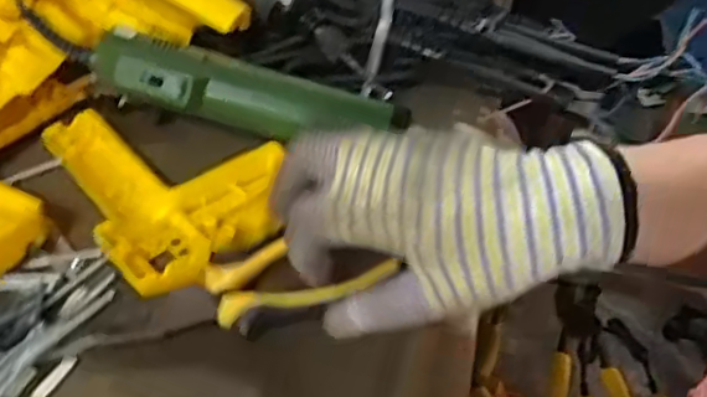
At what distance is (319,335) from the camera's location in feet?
1.207

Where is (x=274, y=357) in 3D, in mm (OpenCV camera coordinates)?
(-38, 78, 365)

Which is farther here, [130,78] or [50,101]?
[50,101]

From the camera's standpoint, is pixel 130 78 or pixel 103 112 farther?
pixel 103 112

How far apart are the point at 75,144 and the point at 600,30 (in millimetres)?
816

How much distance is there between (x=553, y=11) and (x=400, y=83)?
23.28 inches

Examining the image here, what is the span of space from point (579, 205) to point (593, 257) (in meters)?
0.026

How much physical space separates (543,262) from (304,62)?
0.791ft

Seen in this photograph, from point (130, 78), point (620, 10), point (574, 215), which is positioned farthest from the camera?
point (620, 10)

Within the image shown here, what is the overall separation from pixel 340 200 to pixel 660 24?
875 millimetres

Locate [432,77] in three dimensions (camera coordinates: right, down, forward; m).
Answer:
(0.055, -0.084, 0.520)

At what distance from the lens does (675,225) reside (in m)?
0.350

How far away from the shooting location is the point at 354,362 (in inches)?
14.31

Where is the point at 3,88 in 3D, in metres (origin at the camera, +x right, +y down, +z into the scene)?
(-0.199, -0.062, 0.425)

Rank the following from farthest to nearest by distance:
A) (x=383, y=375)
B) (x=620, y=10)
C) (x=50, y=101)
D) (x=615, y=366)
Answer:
(x=615, y=366)
(x=620, y=10)
(x=50, y=101)
(x=383, y=375)

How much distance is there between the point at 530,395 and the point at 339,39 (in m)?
0.856

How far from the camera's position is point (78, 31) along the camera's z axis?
0.443 m

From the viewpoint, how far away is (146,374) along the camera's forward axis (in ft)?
1.184

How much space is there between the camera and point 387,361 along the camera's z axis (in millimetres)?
363

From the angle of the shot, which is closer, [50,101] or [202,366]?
[202,366]

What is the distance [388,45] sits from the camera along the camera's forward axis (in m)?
0.514

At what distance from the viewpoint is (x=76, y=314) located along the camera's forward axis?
1.253ft

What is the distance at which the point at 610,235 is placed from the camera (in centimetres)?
32.6
